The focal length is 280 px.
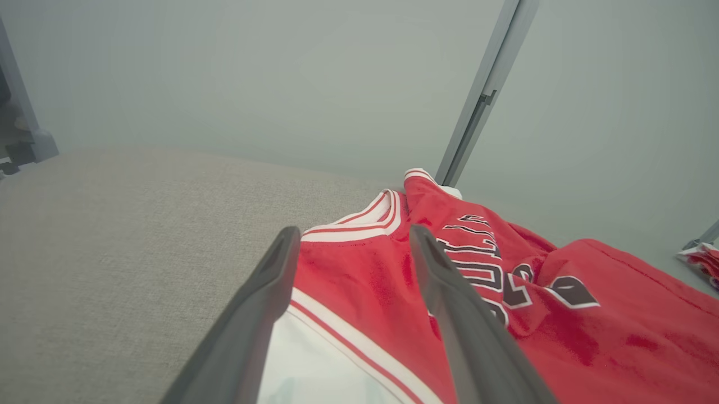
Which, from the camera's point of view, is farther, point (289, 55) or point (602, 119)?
point (602, 119)

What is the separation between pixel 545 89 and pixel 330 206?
626mm

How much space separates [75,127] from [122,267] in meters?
0.670

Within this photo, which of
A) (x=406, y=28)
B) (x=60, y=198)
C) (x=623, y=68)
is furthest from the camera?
(x=623, y=68)

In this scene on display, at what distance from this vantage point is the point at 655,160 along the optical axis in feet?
2.427

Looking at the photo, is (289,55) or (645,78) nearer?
(289,55)

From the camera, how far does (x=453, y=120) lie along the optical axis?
661 mm

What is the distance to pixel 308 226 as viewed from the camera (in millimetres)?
284

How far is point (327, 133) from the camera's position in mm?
655

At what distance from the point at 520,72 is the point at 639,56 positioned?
280mm

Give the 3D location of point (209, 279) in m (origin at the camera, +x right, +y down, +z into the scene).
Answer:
(-0.116, 0.050, 0.210)

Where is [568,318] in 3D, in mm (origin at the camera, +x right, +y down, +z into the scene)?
(156, 78, 202)

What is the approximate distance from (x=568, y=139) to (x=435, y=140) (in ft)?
1.161

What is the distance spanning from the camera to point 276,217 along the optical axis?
0.288 m

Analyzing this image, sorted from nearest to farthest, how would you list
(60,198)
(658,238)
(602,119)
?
(60,198)
(602,119)
(658,238)

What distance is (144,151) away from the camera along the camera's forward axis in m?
0.370

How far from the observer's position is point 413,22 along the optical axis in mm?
540

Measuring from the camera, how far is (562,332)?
203 mm

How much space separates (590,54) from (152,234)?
864 mm

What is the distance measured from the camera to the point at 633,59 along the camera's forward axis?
0.593 m

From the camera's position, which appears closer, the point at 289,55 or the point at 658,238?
the point at 289,55

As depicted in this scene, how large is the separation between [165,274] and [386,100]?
0.556 m

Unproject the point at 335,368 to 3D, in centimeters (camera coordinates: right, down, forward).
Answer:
(-1.6, 9.6, 17.1)
